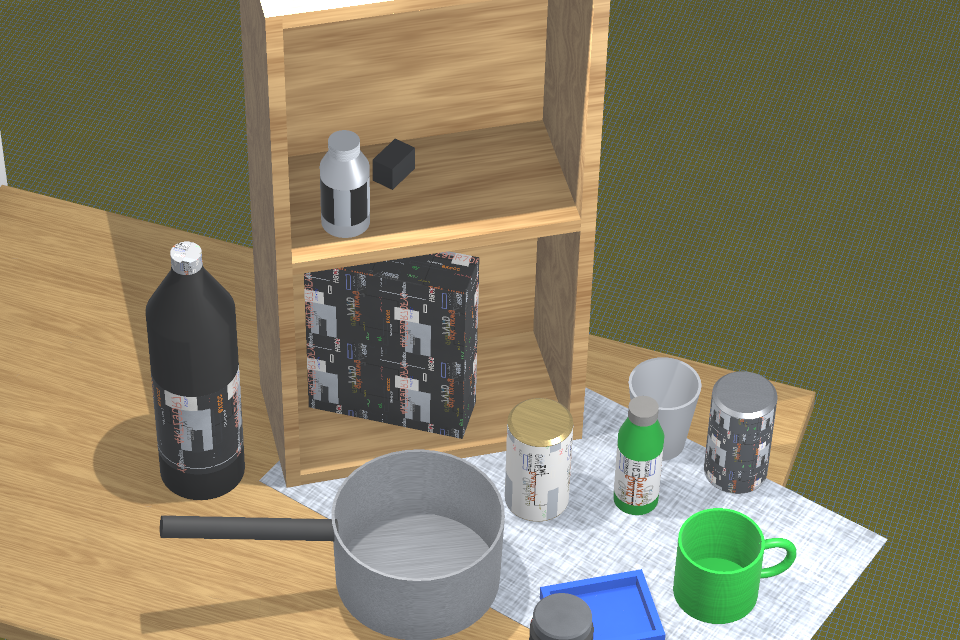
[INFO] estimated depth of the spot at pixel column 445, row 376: 9.5 ft.
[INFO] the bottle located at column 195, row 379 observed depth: 9.2 ft.
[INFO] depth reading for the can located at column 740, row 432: 9.4 ft.
